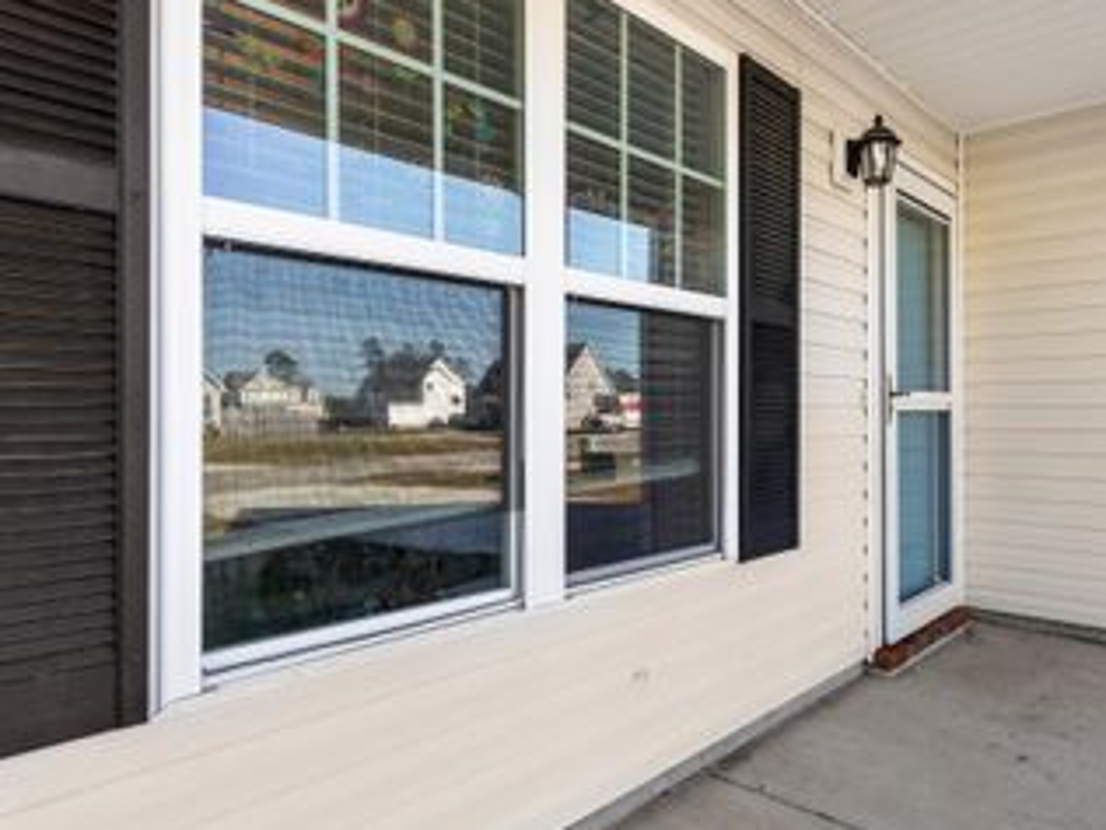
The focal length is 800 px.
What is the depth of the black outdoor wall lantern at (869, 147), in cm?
341.4
